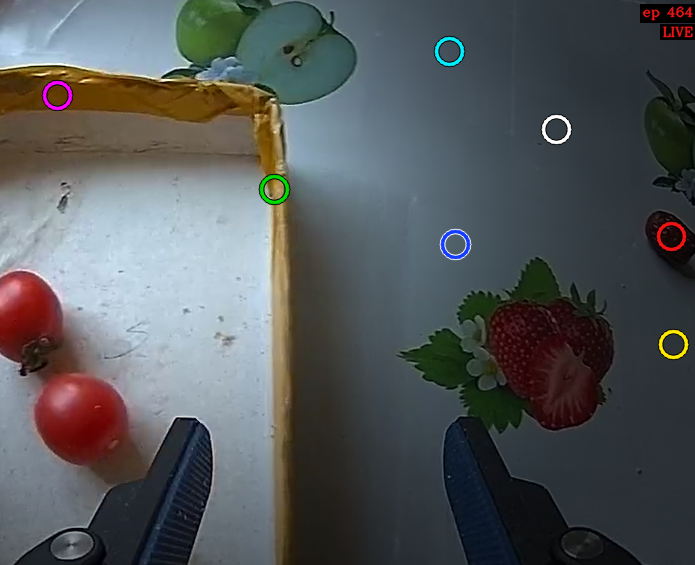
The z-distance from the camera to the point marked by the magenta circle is 20.6 centimeters.
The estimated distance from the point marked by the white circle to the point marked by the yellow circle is 12.0 centimeters.
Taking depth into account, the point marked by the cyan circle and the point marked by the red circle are 14.2 centimeters apart.
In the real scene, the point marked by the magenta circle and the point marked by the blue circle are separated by 17.5 centimeters, point to point.
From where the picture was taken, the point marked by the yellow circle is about 24.1 centimeters away.
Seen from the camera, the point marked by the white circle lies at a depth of 27.6 centimeters.
